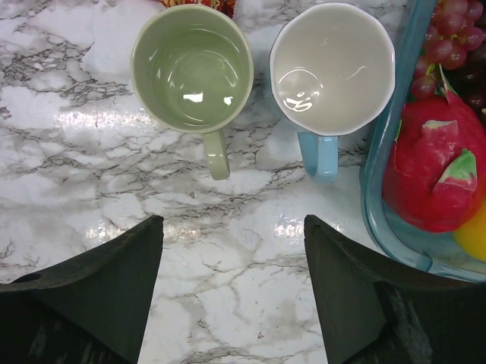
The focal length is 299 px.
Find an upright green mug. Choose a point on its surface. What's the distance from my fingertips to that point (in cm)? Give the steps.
Where the fingertips would meet: at (232, 222), depth ≈ 14.9 cm
Upright green mug: at (191, 69), depth ≈ 28.5 cm
Ahead = object depth − fingertip depth = 28.5 − 14.9 = 13.6 cm
Right of the fingertips ≈ -4.5 cm
Down from the fingertips ≈ -13.0 cm
Straight-line distance = √(ahead² + right² + down²) = √(13.6² + (-4.5)² + (-13.0)²) = 19.3 cm
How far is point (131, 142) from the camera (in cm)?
30.1
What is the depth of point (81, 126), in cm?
29.7
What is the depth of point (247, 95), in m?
0.212
